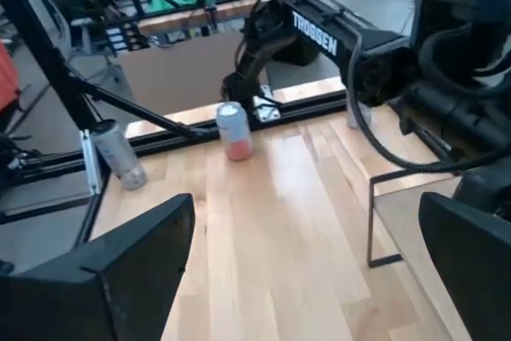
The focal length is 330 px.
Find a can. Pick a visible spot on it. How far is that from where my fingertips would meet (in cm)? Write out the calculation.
Where the fingertips would meet: pixel (309, 214), depth ~ 10.9 cm
Can: pixel (108, 139), depth ~ 64.5 cm
Forward = object depth - fingertip depth = 64.5 - 10.9 = 53.6 cm
Right of the fingertips ~ -34.1 cm
Down from the fingertips ~ -5.6 cm
Straight-line distance = sqrt(forward**2 + right**2 + down**2) = sqrt(53.6**2 + (-34.1)**2 + (-5.6)**2) = 63.8 cm
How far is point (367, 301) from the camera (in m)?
0.461
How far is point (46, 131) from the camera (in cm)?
295.3
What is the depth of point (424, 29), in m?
0.252
